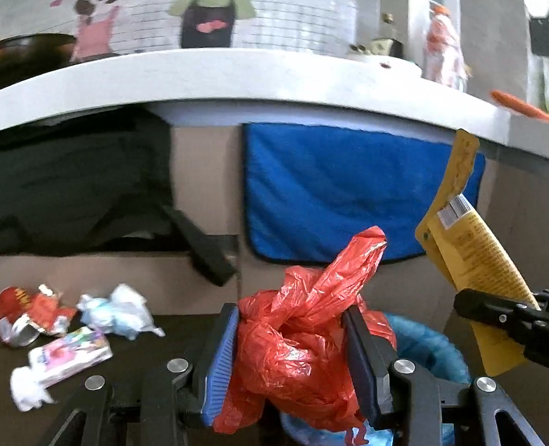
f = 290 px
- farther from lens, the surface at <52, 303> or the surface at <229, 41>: the surface at <229, 41>
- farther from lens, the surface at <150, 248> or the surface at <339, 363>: the surface at <150, 248>
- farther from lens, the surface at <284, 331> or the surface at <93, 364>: the surface at <93, 364>
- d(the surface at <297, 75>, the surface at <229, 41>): 627 mm
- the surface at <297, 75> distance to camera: 262 mm
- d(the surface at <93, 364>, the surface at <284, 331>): 293 mm
